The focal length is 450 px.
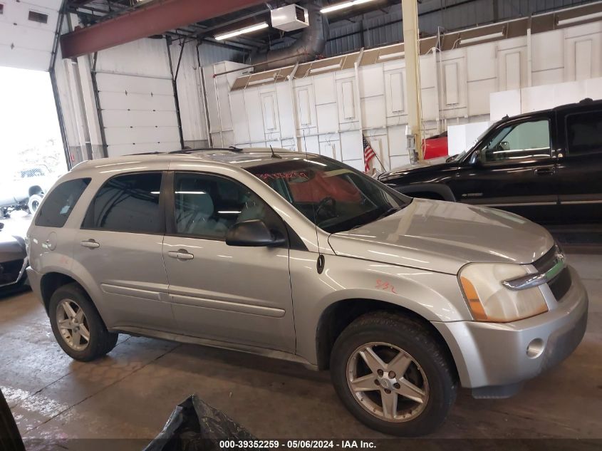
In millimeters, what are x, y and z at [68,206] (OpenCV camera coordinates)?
(-1953, -161, 3797)

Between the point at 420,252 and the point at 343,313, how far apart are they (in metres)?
0.62

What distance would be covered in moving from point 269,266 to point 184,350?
5.58 feet

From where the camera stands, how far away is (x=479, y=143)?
580 cm

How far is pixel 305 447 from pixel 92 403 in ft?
5.49

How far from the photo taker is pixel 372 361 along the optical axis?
248 centimetres

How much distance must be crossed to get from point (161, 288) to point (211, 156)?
103cm

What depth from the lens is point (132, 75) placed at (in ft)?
47.3

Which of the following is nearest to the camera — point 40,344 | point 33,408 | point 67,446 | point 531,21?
point 67,446

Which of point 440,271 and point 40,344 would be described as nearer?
point 440,271

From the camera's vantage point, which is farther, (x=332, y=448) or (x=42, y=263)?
(x=42, y=263)

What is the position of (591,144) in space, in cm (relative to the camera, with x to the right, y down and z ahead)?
(337, -93, 525)

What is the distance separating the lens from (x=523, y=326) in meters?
2.18

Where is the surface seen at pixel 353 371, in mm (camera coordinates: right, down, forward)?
(295, 828, 2566)

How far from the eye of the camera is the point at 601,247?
5.75 metres

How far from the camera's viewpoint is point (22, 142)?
12.9m

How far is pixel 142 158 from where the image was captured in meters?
3.54

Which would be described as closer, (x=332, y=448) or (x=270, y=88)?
(x=332, y=448)

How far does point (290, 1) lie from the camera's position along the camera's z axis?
13602 mm

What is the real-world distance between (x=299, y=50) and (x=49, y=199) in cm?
1293

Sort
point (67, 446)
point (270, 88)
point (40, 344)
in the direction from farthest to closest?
point (270, 88) → point (40, 344) → point (67, 446)

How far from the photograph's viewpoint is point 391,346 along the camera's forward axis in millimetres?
2408

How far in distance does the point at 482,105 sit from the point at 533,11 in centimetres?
579
